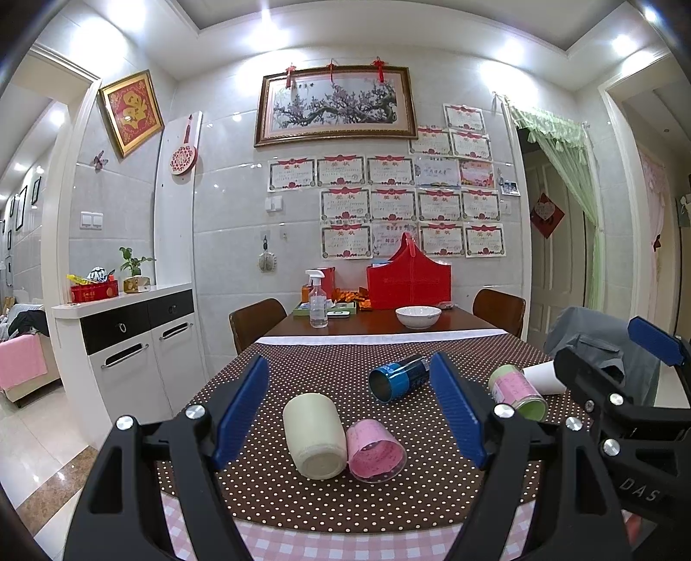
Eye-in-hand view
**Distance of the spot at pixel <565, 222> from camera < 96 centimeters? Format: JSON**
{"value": false}

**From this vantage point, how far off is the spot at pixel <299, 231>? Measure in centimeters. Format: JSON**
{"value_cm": 146.3}

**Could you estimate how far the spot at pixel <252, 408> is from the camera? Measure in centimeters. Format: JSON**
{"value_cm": 9.4}

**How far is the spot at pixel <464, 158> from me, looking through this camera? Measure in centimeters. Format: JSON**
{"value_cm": 138.0}

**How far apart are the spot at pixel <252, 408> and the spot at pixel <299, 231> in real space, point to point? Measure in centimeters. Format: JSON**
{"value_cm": 143.6}

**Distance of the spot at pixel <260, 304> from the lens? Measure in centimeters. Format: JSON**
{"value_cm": 112.9}

